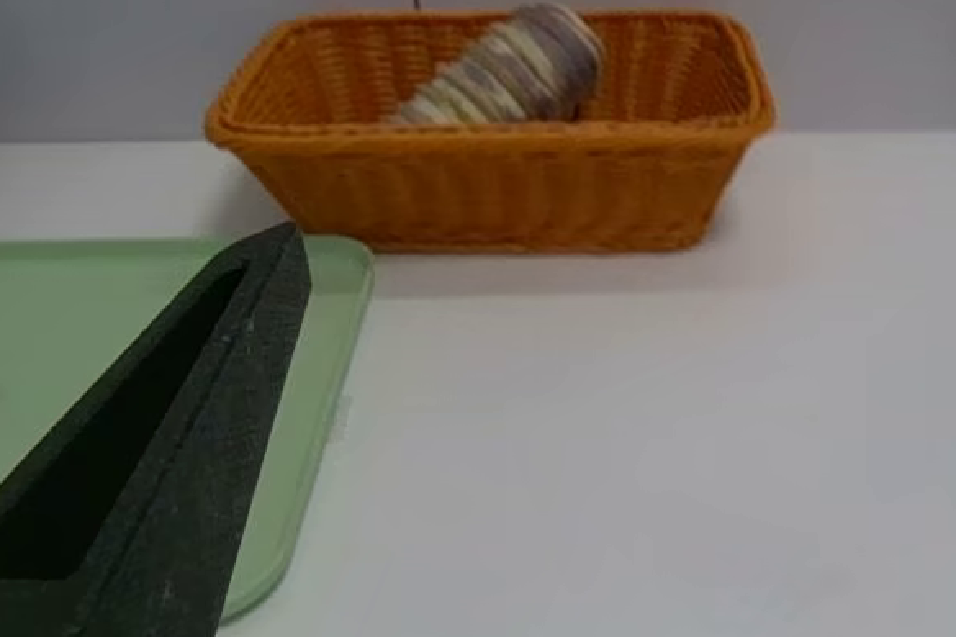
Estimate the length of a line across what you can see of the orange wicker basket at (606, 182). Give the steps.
Actual span ~ 27.5 cm
Edge pixels: (207, 131), (762, 131)
Span in the image = 762 - 207 = 555 px
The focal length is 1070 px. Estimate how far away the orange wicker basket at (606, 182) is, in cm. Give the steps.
Depth = focal length * actual span / span in the image = 1070 * 27.5 / 555 = 53.0 cm
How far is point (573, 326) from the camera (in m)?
0.537
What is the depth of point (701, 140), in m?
0.522
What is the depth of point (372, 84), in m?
0.684
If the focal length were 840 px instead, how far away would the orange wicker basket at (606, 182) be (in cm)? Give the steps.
Depth = focal length * actual span / span in the image = 840 * 27.5 / 555 = 41.6 cm
